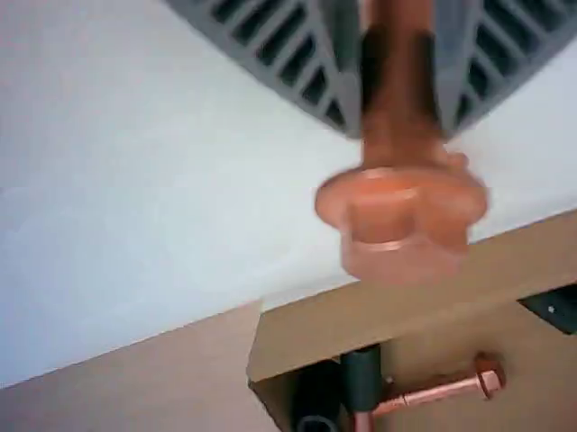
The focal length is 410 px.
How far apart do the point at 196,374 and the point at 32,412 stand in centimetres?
9.7

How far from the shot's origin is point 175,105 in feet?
0.776

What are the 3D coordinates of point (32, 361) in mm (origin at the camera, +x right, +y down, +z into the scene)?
(-151, 92, 251)

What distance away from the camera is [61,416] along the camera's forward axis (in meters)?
0.243

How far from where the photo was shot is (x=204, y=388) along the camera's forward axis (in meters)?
0.257

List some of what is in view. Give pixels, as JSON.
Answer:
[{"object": "copper bolt", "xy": [401, 206]}, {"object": "cardboard box", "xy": [361, 316]}]

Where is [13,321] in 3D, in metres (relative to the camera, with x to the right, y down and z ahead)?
(-0.166, 0.070, 0.258)

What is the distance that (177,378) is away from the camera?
0.259 metres

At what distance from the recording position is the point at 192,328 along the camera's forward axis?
0.272 metres

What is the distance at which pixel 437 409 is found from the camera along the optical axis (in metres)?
0.252

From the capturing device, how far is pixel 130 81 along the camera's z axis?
0.233 metres

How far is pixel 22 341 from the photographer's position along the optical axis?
25.5 centimetres
